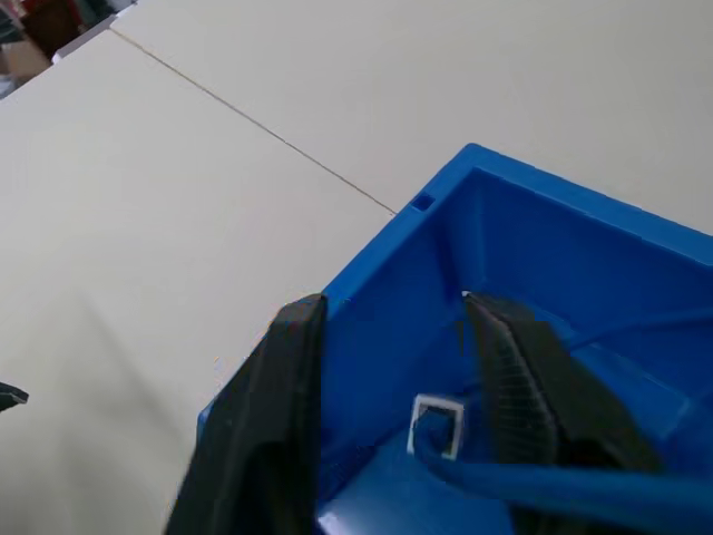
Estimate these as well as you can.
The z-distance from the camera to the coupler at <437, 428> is 18 cm.
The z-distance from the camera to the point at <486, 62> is 34 cm.
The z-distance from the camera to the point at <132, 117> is 44 cm.
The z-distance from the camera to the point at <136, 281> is 32 cm.
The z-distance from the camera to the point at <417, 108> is 33 cm.
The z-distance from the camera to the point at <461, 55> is 35 cm.
